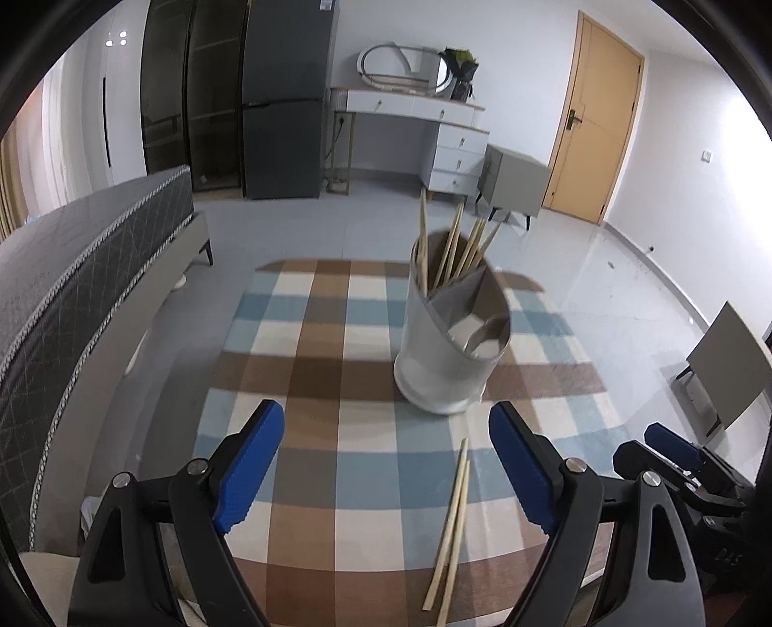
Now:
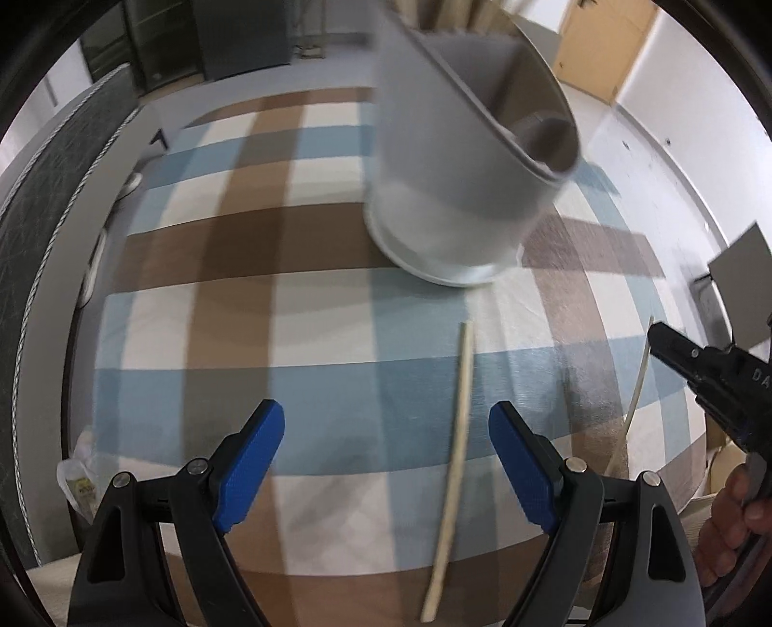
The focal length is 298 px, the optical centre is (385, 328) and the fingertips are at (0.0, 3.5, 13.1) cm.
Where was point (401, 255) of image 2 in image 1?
[412, 395]
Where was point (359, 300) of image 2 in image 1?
[387, 420]
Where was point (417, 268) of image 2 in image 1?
[421, 403]
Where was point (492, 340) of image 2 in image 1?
[464, 444]
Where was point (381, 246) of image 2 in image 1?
[401, 389]
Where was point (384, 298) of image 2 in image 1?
[402, 419]
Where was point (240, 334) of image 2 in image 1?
[316, 431]
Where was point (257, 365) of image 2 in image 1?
[326, 449]
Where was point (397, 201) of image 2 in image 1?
[410, 367]
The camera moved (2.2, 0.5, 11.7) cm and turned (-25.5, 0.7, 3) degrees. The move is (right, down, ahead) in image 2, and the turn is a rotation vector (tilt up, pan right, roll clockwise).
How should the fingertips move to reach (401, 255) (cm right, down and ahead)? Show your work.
Match in image 1: (412, 395)
Lens distortion: too large to triangulate
Depth ≈ 20.4 cm
Right of the camera = (x - centre x) * depth / focal length = (401 - 385) * 20.4 / 298 = 1.1 cm
Down from the camera = (y - centre y) * depth / focal length = (255 - 328) * 20.4 / 298 = -5.0 cm
Offset = (right, down, depth) - fingertips = (1.1, -5.0, 20.4) - (0.0, 3.5, 13.1) = (1.1, -8.5, 7.3) cm
Is that point where the fingertips would close? no
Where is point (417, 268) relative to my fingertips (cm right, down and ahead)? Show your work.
Match in image 1: (421, 403)
Lens distortion: too large to triangulate
Depth ≈ 20.4 cm
Right of the camera = (x - centre x) * depth / focal length = (417 - 385) * 20.4 / 298 = 2.2 cm
Down from the camera = (y - centre y) * depth / focal length = (268 - 328) * 20.4 / 298 = -4.1 cm
Offset = (right, down, depth) - fingertips = (2.2, -4.1, 20.4) - (0.0, 3.5, 13.1) = (2.2, -7.6, 7.3) cm
Is that point where the fingertips would close? no
